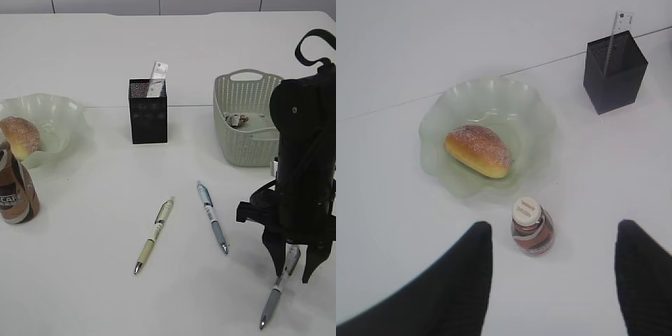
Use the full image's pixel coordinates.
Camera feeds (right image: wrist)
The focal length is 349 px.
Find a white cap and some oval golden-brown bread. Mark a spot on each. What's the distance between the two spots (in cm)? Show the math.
White cap: pixel (527, 209), depth ≈ 38.3 cm
Oval golden-brown bread: pixel (477, 149), depth ≈ 53.2 cm
Offset in the image plane ≈ 10.9 cm
Depth offset = 53.2 - 38.3 = 14.9 cm
Total distance = √(offset in the image plane² + depth offset²) = √(10.9² + 14.9²) = 18.5 cm
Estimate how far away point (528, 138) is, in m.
0.601
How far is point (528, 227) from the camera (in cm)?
39.2
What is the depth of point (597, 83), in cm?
56.7
